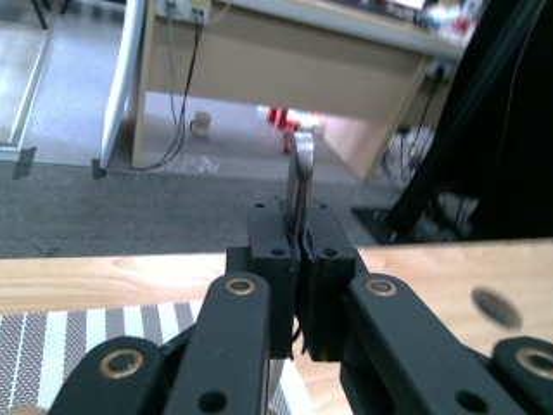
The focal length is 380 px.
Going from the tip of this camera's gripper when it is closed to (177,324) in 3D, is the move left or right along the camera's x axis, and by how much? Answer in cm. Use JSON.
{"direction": "left", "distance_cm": 6.9}

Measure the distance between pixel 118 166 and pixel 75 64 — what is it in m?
1.118

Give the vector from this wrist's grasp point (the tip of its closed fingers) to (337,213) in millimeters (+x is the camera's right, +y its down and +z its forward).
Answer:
(266, 19, 1568)

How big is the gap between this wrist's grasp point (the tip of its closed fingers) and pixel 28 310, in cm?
20.0

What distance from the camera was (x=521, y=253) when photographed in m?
0.471

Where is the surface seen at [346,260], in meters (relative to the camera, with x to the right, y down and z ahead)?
(0.015, 0.011, 0.080)

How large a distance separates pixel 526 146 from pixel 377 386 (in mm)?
1463

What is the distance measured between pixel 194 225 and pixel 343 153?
1.144 metres

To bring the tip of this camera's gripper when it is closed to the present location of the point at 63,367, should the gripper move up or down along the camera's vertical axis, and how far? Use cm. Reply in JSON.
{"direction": "down", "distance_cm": 8.3}

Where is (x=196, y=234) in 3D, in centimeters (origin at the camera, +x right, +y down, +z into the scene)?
(-28.0, 9.3, 129.1)

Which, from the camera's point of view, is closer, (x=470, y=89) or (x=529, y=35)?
(x=529, y=35)

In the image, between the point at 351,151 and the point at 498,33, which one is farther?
the point at 351,151

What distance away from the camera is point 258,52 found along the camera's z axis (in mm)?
1375

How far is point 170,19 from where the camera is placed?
3.893 ft

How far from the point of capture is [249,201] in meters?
1.550

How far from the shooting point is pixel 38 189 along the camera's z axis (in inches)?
48.74

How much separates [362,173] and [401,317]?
2025mm

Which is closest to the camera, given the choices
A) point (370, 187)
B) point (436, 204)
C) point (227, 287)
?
point (227, 287)

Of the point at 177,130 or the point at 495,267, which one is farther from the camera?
the point at 177,130

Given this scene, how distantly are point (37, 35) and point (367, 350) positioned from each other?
299.2cm

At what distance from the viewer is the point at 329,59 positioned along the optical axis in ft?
4.934

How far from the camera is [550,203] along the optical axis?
3.995 feet

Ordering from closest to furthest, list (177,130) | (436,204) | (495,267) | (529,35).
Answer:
(495,267) < (529,35) < (436,204) < (177,130)

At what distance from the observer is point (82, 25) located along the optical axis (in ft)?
9.005

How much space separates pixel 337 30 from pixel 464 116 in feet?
1.825

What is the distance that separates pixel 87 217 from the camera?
120.3 cm

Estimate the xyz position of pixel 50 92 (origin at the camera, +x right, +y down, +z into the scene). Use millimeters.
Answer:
(-1128, -576, 1799)
